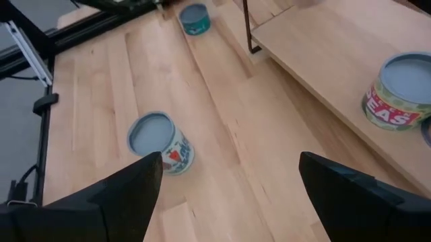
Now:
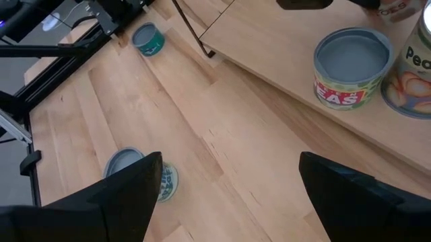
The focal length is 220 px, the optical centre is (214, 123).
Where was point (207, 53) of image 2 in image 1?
[252, 48]
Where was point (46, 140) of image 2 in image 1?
[66, 86]
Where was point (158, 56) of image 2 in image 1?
[200, 38]
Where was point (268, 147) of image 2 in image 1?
[290, 151]
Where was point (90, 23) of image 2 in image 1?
out of view
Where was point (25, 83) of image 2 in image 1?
[58, 27]
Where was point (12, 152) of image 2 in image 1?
[30, 89]
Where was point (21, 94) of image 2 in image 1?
[53, 36]
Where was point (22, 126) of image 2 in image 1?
[46, 66]
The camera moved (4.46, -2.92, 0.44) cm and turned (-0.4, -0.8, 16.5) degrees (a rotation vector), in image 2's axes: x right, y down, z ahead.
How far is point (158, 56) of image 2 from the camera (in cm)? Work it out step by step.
Match in image 1: (200, 38)
Lens distortion: small
Without the rotation = (200, 38) rotated by (0.4, 0.8, -16.5) degrees = (179, 43)
Shift in x = 179 − 158 = 21 px
Pixels from centre = 179 − 214 = -35 px
Depth = (focal length × move right − pixels from centre × move ahead) / shift = (220 × 4.46 − (-35) × 0.44) / 21 = (981.2 − (-15.4)) / 21 = 996.6 / 21 = 47.5 cm
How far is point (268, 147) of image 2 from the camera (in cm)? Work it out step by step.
Match in image 1: (290, 151)
Lens distortion: small
Without the rotation = (290, 151) rotated by (0.4, 0.8, -16.5) degrees = (298, 126)
Shift in x = 298 − 268 = 30 px
Pixels from centre = 298 − 214 = 84 px
Depth = (focal length × move right − pixels from centre × move ahead) / shift = (220 × 4.46 − 84 × 0.44) / 30 = (981.2 − 36.96) / 30 = 944.24 / 30 = 31.5 cm
